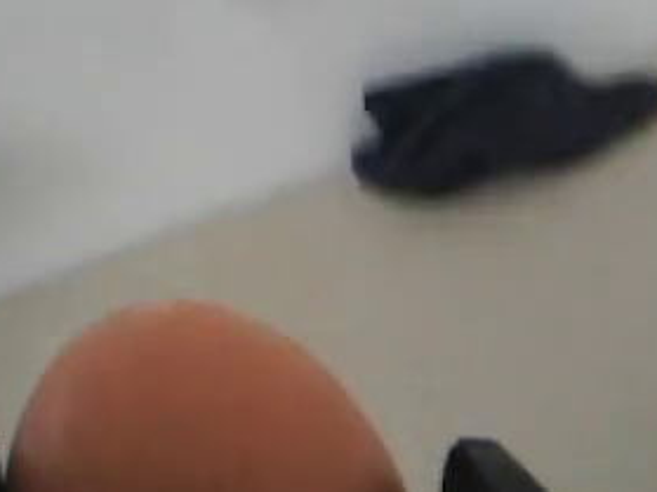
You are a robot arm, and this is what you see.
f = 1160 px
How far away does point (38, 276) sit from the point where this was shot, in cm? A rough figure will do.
87 centimeters.
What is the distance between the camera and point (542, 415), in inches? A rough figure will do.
23 inches.
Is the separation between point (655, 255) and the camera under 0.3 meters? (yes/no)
No.
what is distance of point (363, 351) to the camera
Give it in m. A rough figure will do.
0.68 meters.
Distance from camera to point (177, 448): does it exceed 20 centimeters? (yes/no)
No.
